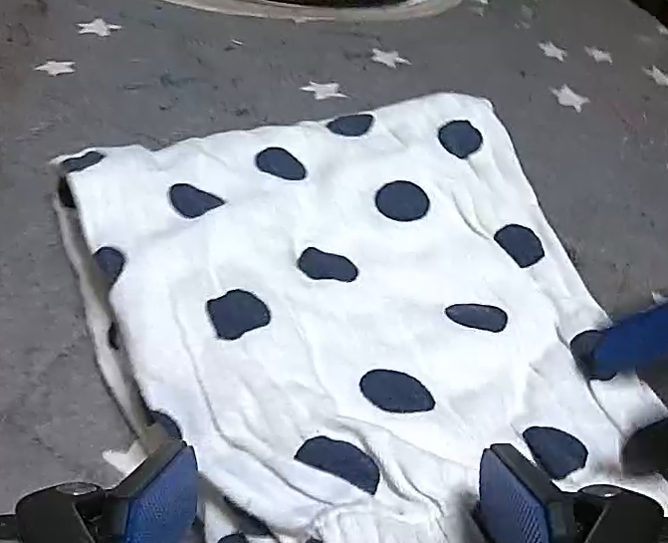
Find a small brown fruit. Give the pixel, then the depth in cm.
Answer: The camera can't see the small brown fruit from here.
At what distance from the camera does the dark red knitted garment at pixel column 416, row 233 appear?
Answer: The camera can't see the dark red knitted garment from here.
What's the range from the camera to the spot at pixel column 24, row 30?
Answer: 41.6 cm
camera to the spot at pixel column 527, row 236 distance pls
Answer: 27.6 cm
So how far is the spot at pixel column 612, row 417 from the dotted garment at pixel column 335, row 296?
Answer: 9.6 cm
